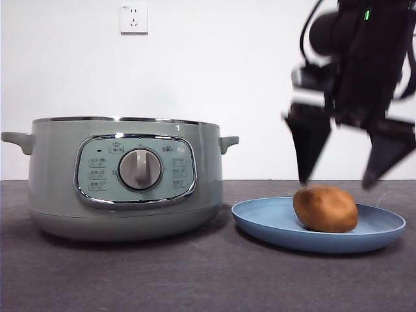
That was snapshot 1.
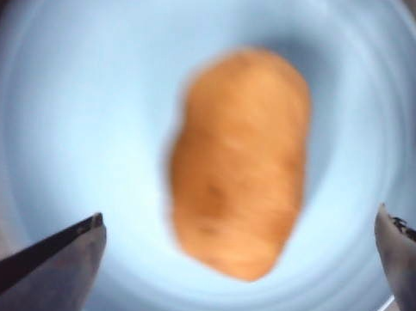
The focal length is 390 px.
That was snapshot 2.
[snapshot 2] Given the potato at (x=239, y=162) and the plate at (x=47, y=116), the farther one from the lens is the plate.
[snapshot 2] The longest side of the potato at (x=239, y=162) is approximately 0.093m.
